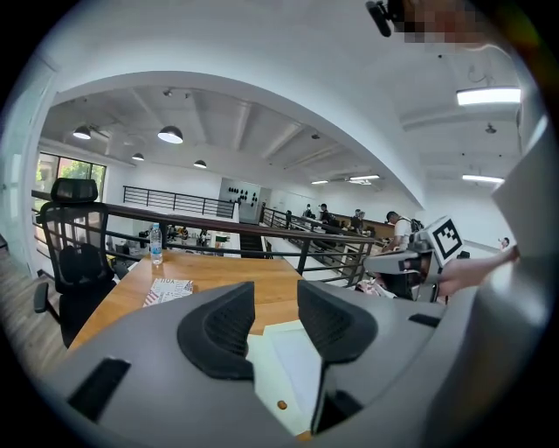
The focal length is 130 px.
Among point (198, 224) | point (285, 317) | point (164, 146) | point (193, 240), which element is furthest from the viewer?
point (193, 240)

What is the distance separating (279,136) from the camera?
4231 millimetres

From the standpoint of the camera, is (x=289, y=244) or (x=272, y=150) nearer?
(x=289, y=244)

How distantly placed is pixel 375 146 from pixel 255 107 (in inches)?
122.04

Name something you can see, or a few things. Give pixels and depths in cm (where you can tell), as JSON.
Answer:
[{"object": "open pale green folder", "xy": [292, 372]}, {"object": "water bottle", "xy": [155, 245]}, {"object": "small brown snap", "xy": [281, 405]}, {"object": "wooden table", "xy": [223, 272], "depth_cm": 70.5}, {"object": "printed booklet", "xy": [169, 290], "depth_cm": 39.5}]

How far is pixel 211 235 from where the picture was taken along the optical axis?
6476 millimetres

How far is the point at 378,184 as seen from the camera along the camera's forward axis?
4.689m

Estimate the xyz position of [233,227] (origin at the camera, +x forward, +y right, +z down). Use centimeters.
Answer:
(100.5, -34.5, 6.9)

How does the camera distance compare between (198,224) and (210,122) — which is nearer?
(198,224)

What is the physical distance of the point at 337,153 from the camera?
413.5cm

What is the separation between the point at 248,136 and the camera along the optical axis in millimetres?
4464

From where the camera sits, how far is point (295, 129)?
3393 mm

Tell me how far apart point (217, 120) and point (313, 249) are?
5021 millimetres

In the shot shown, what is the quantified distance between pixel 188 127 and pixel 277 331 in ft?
19.401

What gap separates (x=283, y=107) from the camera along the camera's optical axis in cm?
103.9

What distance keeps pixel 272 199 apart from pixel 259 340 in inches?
289.89

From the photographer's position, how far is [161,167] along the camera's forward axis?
4.774 metres

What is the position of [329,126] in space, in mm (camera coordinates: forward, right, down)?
(1185, 561, -996)
